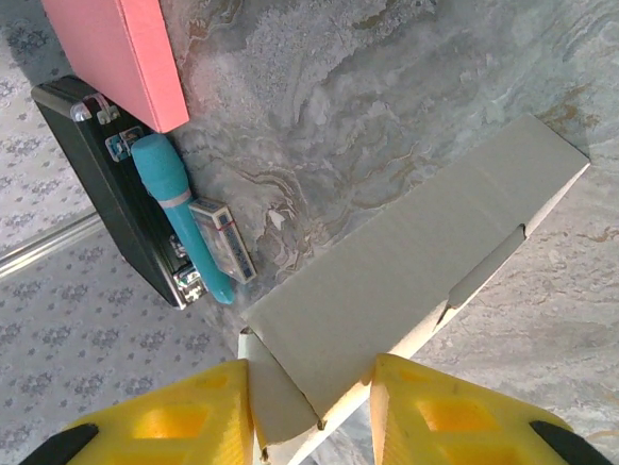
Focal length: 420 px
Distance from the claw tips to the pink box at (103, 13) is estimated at 33 centimetres.
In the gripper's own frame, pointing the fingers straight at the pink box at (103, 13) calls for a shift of 16 centimetres to the left and 8 centimetres up.
